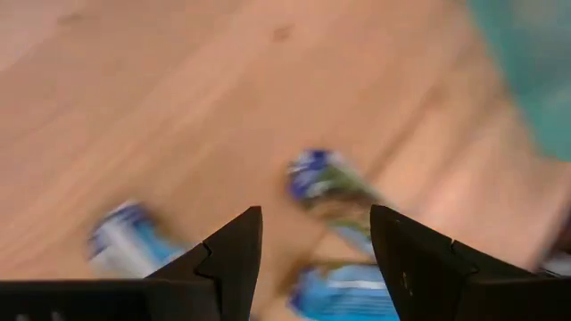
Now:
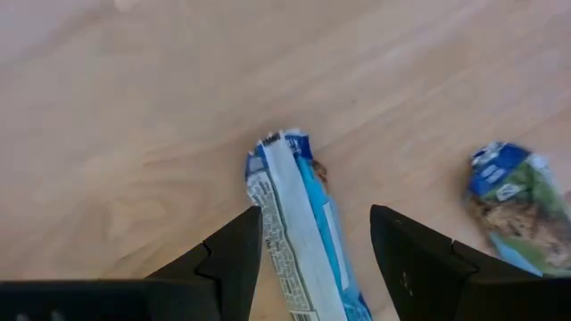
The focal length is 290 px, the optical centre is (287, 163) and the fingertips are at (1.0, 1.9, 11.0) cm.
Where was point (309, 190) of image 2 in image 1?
[155, 251]
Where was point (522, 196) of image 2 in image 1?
[333, 187]
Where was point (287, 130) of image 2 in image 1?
[123, 204]
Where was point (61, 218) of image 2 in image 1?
out of view
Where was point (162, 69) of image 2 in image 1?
out of view
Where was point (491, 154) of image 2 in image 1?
[307, 161]
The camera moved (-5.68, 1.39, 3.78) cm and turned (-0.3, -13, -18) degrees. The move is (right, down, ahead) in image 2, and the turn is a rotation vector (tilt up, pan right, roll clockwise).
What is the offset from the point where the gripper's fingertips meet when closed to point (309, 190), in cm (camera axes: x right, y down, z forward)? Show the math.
Same point in image 1: (155, 251)
Lens distortion: small
Corrected for the turn = (155, 251) rotated by (0.3, 13, 18) degrees = (209, 211)
Parallax in x = 209 − 309 = -100 px
Pixels from centre = 209 − 287 = -78 px
Depth = (focal length × move right − pixels from centre × move ahead) ÷ parallax = (290 × (-5.68) − (-78) × 3.78) ÷ (-100) = (-1647.2 − (-294.84)) ÷ (-100) = -1352.36 ÷ (-100) = 13.5 cm
Right of the camera = (x − centre x) × depth ÷ focal length = (309 − 287) × 13.5 ÷ 290 = 1.0 cm
Down from the camera = (y − centre y) × depth ÷ focal length = (190 − 163) × 13.5 ÷ 290 = 1.3 cm
Offset = (right, down, depth) − fingertips = (1.0, 1.3, 13.5) − (1.0, 1.9, 11.0) = (0.0, -0.6, 2.5) cm
Between the fingers? no
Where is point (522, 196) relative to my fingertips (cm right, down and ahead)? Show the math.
Same point in image 1: (333, 187)
Lens distortion: small
Corrected for the turn = (333, 187) rotated by (0.3, 13, 18) degrees = (393, 211)
Parallax in x = 393 − 522 = -129 px
Pixels from centre = 393 − 287 = 106 px
Depth = (focal length × move right − pixels from centre × move ahead) ÷ parallax = (290 × (-5.68) − 106 × 3.78) ÷ (-129) = (-1647.2 − 400.68) ÷ (-129) = -2047.88 ÷ (-129) = 15.9 cm
Right of the camera ≈ 13.1 cm
Down from the camera ≈ 1.8 cm
Offset = (right, down, depth) − fingertips = (13.1, 1.8, 15.9) − (1.0, 1.9, 11.0) = (12.1, -0.1, 4.9) cm
Between the fingers? no
